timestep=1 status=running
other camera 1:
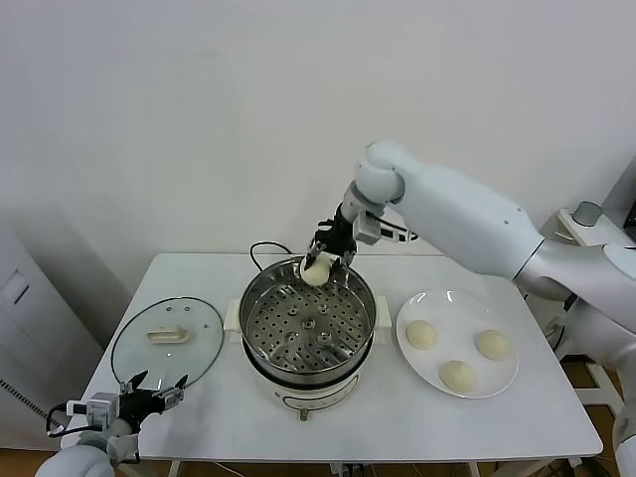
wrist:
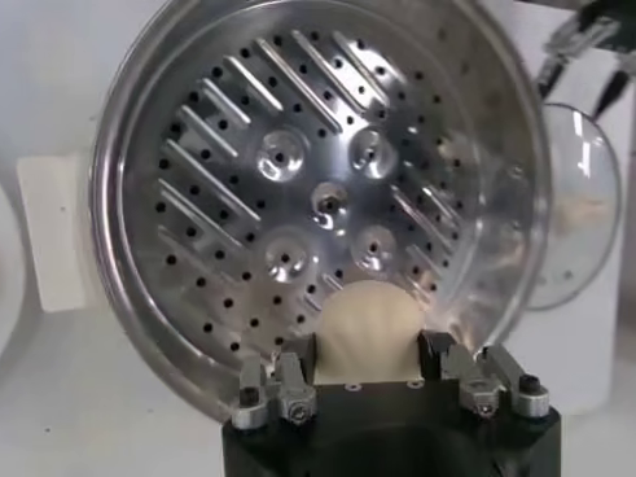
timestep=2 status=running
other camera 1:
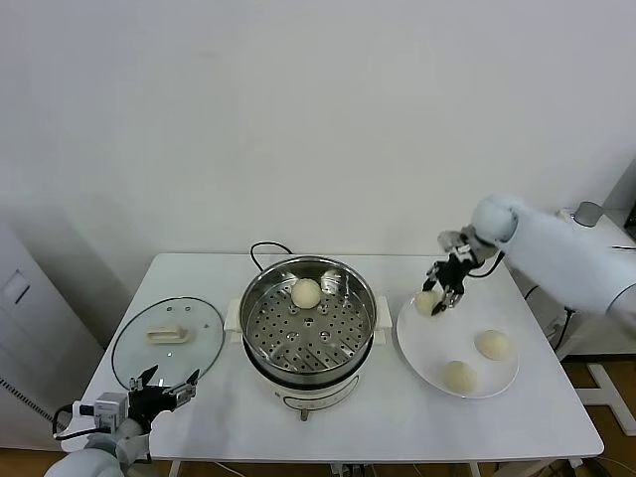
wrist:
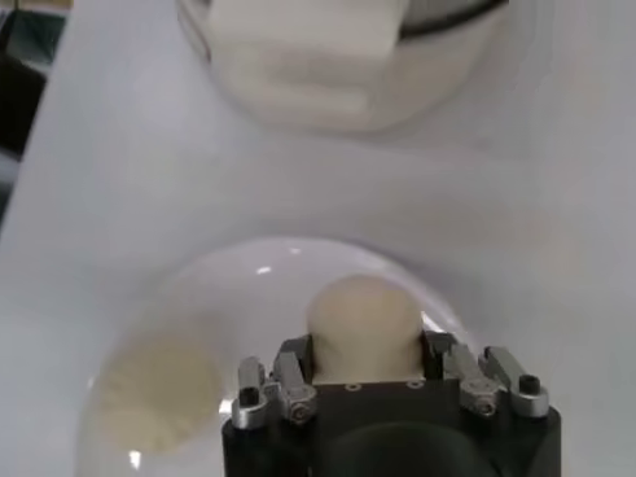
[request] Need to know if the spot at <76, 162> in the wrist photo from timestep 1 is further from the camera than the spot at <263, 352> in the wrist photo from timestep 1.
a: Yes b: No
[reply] b
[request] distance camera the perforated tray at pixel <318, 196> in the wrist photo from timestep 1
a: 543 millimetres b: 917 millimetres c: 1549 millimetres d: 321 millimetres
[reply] d
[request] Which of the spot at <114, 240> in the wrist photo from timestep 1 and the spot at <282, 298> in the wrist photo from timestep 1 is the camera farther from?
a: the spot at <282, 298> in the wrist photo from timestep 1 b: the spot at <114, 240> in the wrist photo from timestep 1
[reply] a
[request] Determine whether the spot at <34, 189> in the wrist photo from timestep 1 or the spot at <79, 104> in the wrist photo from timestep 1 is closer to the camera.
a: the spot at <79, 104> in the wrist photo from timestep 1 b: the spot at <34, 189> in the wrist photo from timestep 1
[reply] b
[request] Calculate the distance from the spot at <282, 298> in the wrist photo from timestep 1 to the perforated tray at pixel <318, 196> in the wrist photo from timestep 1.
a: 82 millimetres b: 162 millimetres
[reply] a
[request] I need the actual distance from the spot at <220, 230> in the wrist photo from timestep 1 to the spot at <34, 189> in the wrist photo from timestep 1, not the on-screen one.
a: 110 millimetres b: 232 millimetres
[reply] a
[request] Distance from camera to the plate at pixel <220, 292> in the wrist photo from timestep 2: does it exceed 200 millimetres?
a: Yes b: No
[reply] a
